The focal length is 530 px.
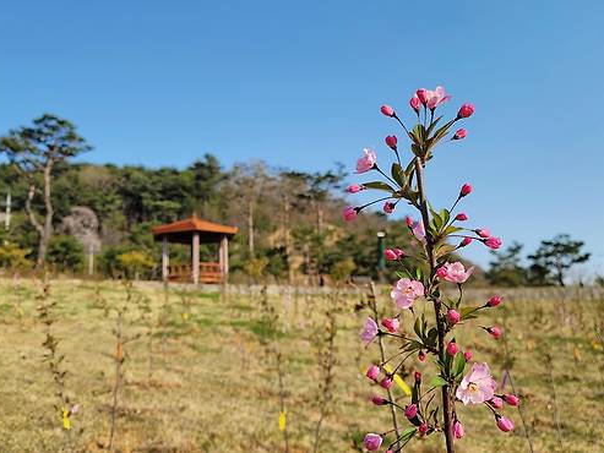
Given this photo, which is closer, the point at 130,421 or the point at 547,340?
the point at 130,421

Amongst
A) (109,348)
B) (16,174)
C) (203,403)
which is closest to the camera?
(203,403)

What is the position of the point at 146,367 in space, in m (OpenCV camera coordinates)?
(-2.07, 1.89, 6.95)

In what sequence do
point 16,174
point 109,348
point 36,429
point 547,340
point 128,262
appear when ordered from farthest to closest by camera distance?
point 16,174
point 128,262
point 547,340
point 109,348
point 36,429

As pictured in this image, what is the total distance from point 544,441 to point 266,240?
110ft

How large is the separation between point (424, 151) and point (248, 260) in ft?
83.9

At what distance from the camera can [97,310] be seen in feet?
36.1

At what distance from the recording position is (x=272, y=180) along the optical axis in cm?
4689

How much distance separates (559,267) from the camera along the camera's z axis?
612cm

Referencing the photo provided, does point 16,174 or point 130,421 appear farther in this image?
point 16,174

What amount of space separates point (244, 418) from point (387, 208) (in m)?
4.13

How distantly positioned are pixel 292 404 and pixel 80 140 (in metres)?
31.6

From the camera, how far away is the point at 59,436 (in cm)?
409

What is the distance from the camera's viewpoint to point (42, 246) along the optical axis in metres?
28.8

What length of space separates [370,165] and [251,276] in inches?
766

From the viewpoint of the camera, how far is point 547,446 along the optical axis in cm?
432

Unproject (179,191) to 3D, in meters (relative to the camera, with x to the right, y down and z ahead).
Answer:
(-9.50, -2.70, 40.49)

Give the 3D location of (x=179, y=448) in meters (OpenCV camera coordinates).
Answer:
(-0.93, 1.69, 3.96)

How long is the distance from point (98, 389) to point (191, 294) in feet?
30.2

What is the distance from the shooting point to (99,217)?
39851 millimetres

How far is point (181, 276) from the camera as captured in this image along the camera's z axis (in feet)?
70.0

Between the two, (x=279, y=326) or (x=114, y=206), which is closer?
(x=279, y=326)

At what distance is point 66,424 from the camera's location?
3.41m
